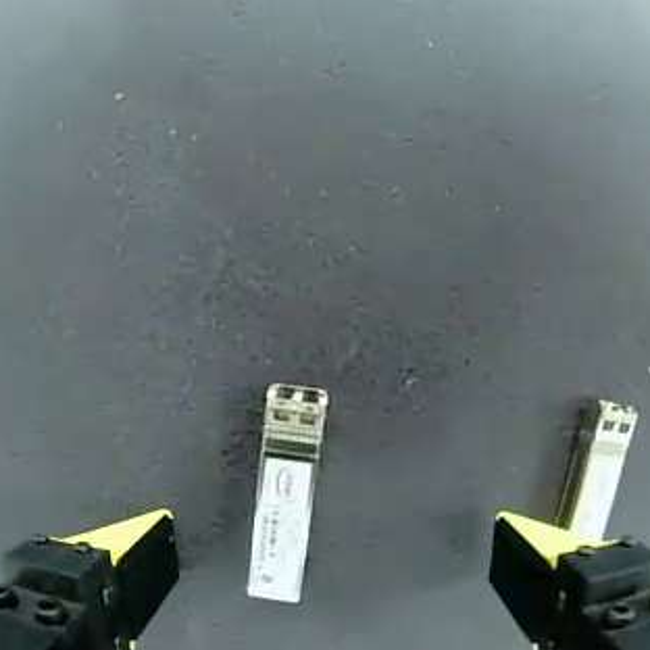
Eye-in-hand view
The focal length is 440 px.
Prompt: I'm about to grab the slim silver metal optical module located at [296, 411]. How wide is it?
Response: 1.3 cm

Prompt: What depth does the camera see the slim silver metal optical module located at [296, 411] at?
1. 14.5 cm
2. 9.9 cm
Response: 2

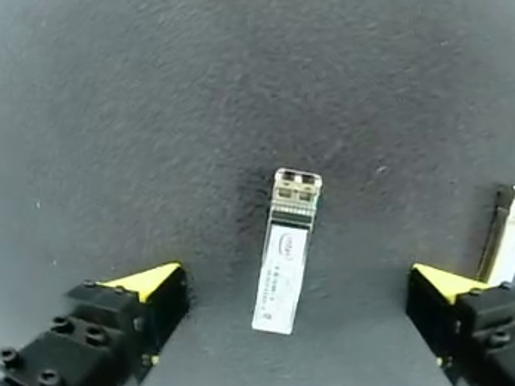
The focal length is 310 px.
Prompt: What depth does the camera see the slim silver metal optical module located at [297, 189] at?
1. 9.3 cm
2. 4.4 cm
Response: 1

